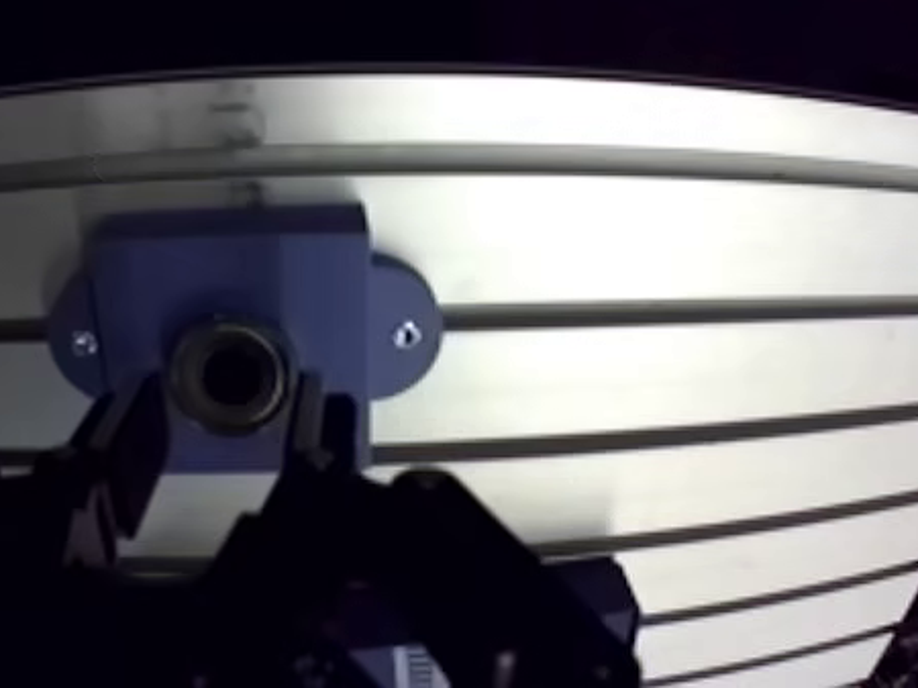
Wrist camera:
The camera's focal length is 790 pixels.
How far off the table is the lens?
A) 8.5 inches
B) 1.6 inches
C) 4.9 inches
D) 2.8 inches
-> A)
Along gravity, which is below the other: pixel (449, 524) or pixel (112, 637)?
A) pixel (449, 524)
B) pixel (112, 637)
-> A)
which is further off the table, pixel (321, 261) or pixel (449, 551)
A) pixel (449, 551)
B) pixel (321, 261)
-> A)
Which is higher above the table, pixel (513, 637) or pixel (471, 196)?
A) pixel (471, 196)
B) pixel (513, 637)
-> B)
